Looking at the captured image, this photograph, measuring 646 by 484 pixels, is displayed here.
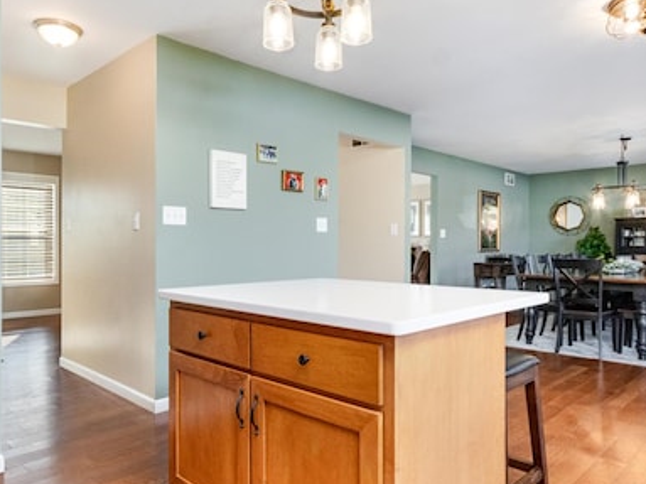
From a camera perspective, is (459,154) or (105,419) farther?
(459,154)

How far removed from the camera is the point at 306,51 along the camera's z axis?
10.8 feet

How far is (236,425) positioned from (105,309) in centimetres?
236

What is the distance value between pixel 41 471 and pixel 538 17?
11.1ft

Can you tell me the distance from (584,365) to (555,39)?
8.40 feet

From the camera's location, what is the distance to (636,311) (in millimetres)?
4337

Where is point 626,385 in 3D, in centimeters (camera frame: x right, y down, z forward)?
(214, 101, 351)

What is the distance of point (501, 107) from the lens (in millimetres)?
4591

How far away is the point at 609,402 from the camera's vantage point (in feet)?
10.3

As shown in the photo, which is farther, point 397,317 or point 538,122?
point 538,122

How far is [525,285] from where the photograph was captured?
211 inches

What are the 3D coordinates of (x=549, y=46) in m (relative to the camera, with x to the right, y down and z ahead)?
(1.44, -1.24, 3.18)

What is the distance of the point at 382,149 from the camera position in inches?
200

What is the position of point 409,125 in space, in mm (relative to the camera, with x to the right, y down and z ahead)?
(852, -1150, 4946)

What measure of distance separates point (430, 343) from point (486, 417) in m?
0.39

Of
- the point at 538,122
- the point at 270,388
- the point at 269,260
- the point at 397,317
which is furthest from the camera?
the point at 538,122

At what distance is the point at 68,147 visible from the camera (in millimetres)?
4035

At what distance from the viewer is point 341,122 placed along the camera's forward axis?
421cm

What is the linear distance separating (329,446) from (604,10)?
2.70 m

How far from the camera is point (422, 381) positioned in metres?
1.20

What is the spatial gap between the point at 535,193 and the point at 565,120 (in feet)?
13.2

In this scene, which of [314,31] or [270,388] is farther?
[314,31]

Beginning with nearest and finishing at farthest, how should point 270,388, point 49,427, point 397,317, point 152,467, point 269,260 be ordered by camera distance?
point 397,317, point 270,388, point 152,467, point 49,427, point 269,260
